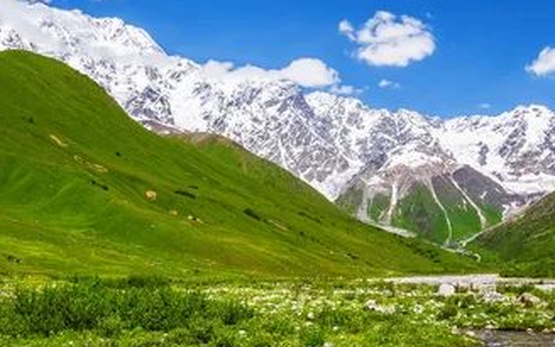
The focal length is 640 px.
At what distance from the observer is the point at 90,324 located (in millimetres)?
26027

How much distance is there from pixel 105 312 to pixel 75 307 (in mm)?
1250

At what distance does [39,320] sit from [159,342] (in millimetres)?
5366

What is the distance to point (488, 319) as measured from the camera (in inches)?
1444

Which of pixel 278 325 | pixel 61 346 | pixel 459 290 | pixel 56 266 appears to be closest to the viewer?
pixel 61 346

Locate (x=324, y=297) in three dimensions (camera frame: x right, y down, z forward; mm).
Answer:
(3573, 9451, 47831)

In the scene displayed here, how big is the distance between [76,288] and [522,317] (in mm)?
24543

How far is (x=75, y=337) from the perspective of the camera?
2390 centimetres

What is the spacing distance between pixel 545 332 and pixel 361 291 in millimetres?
25044

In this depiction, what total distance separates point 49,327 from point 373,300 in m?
24.5

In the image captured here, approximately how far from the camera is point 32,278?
56.4m

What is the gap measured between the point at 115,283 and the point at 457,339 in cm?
2673

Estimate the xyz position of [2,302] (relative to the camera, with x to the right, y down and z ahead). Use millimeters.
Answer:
(-11501, 5460, 27383)

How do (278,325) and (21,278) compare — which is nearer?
(278,325)

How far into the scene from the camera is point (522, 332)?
32812 millimetres

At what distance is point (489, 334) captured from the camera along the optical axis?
3261cm

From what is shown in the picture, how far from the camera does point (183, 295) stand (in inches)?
1268

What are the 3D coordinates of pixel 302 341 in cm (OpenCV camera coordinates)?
(99, 673, 2506)

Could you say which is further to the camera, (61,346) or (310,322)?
(310,322)

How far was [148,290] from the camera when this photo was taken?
33.7m

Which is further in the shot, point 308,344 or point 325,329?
point 325,329

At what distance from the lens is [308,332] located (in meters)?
26.4

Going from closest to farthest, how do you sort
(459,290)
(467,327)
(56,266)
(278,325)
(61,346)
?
(61,346) → (278,325) → (467,327) → (459,290) → (56,266)
